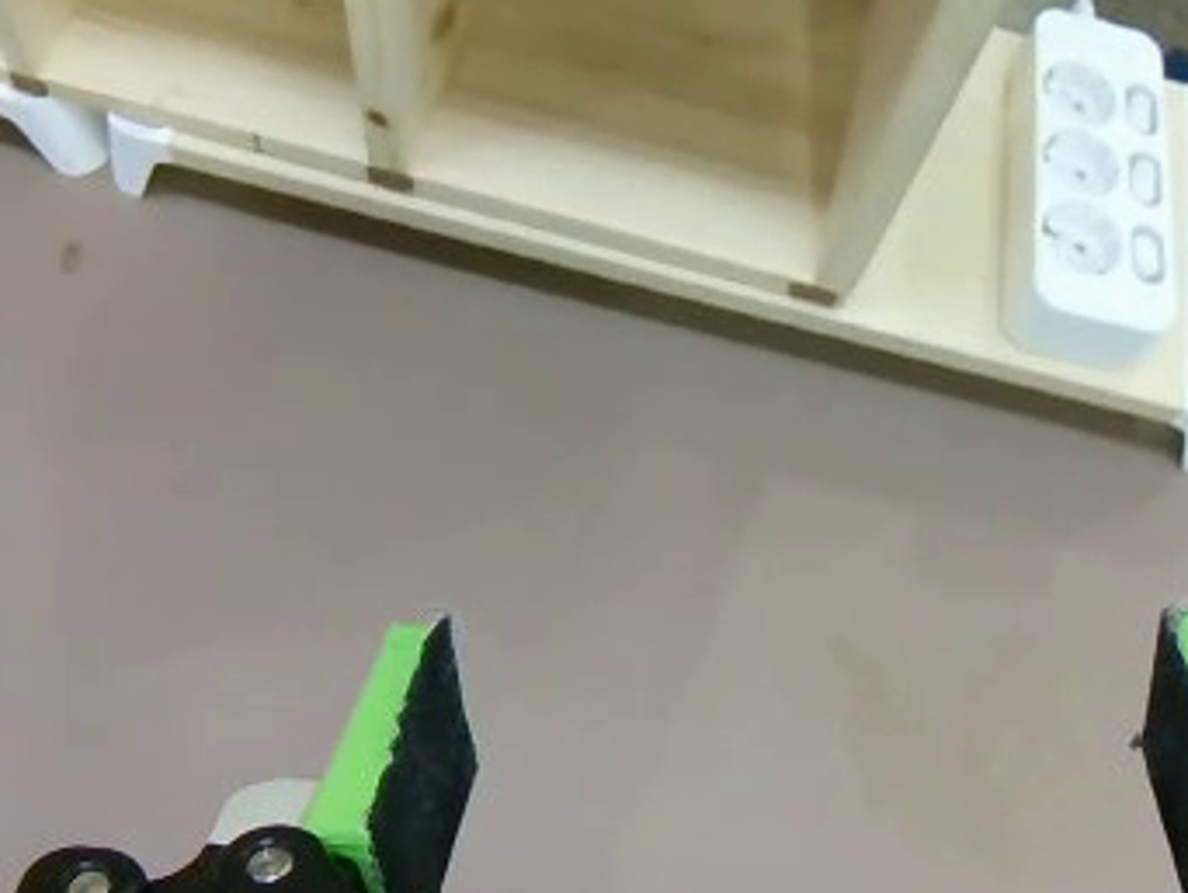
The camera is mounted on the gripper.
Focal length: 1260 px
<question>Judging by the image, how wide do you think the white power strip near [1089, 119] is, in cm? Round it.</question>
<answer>I'd put it at 8 cm.</answer>
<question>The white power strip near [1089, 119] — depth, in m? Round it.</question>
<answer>It's 0.58 m away.</answer>
